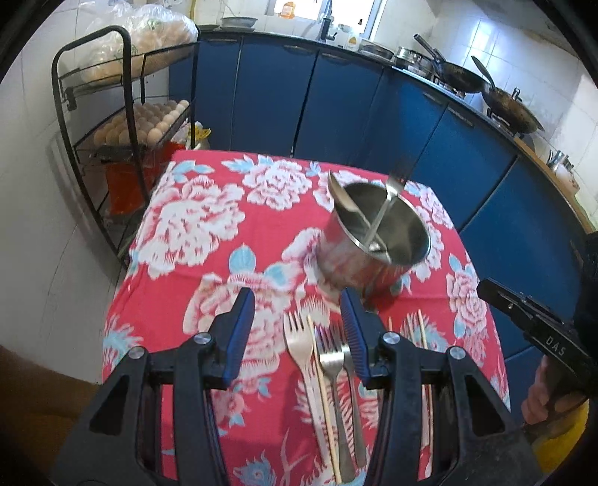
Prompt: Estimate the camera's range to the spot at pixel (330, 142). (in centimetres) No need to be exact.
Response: 131 centimetres

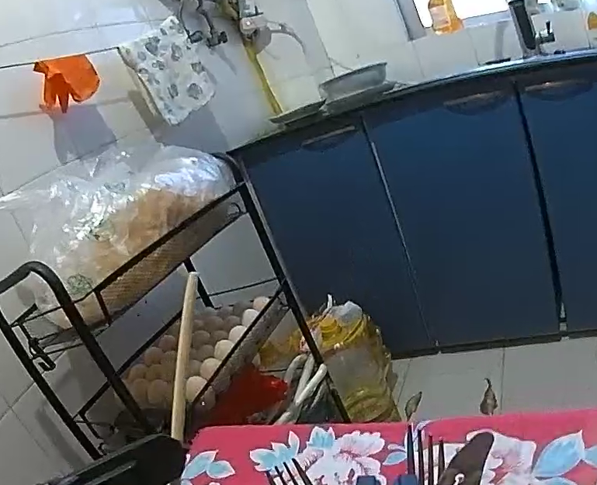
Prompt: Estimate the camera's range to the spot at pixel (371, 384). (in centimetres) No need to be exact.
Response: 112 centimetres

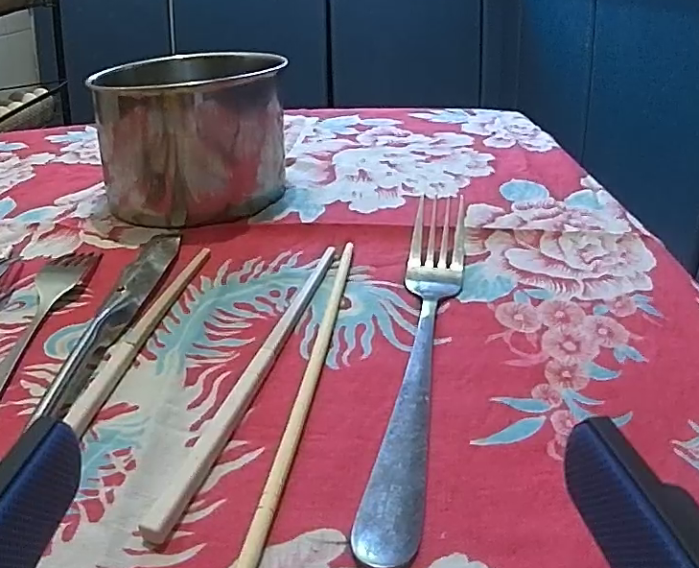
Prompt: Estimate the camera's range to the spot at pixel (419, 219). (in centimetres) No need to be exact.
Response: 32 centimetres

